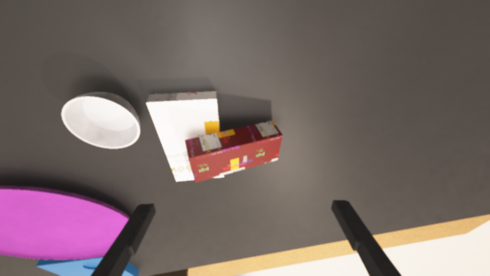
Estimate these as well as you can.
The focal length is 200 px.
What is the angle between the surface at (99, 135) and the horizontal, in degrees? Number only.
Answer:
68
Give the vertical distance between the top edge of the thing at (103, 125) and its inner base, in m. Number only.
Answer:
0.017
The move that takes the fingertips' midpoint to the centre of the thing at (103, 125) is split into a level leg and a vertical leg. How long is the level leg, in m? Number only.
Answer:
0.116
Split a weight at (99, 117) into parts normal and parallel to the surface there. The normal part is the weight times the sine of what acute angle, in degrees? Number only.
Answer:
90
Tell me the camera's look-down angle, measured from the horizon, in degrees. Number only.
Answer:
45
